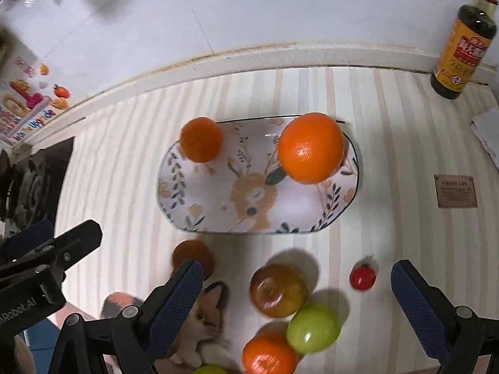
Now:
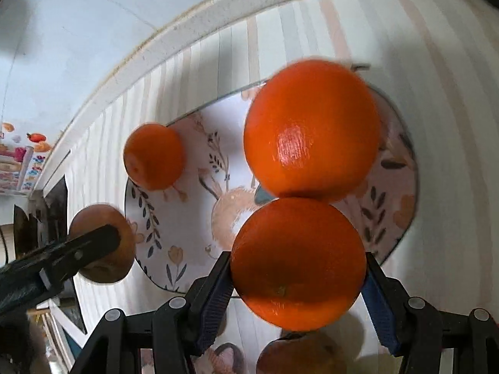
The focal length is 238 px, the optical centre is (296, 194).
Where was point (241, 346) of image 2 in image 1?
[230, 282]
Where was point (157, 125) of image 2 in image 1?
[211, 121]
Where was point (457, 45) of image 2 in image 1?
[402, 116]
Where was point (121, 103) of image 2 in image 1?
[158, 94]
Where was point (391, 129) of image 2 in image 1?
[349, 155]
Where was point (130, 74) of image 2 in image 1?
[176, 76]
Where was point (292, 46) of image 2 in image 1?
[302, 97]
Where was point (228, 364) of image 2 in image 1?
[213, 302]
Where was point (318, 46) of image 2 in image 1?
[318, 101]
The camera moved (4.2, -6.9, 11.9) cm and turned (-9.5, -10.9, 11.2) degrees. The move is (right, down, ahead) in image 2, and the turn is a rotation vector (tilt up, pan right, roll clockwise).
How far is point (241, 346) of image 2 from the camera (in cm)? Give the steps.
In image 1: (230, 282)
Lens distortion: too large to triangulate
Depth by eye ≈ 18.6 cm
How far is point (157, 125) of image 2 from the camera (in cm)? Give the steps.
In image 1: (211, 121)
Lens distortion: too large to triangulate
Depth by eye ≈ 17.5 cm
